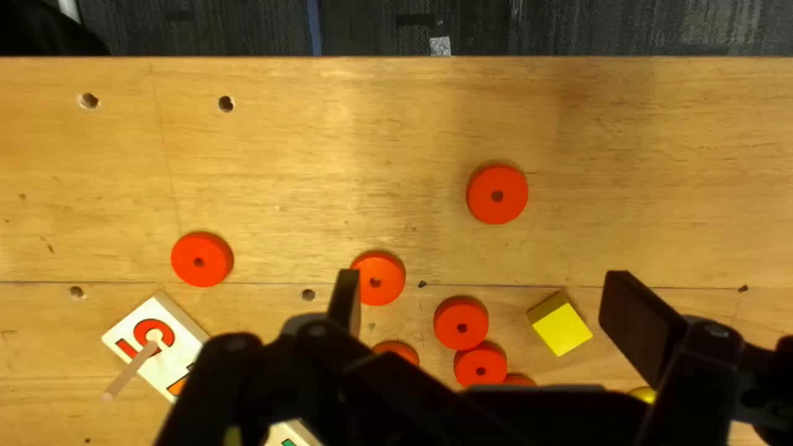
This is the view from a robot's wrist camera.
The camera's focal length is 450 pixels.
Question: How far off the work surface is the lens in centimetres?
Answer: Roughly 27.0 cm

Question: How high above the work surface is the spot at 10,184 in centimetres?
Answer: Roughly 0.0 cm

